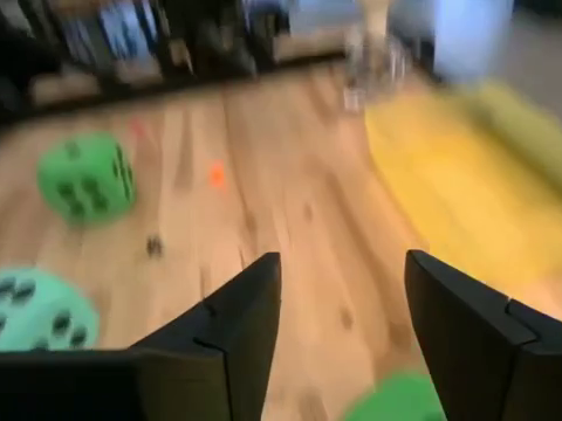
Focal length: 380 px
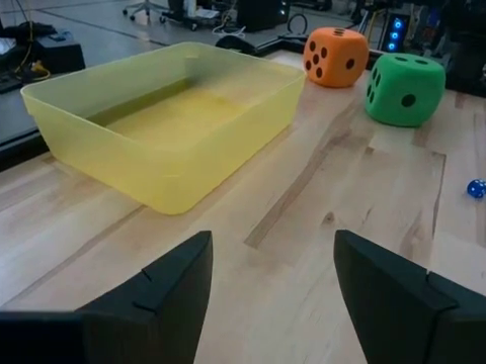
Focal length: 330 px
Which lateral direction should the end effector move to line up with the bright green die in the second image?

Right

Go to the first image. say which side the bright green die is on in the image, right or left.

Left

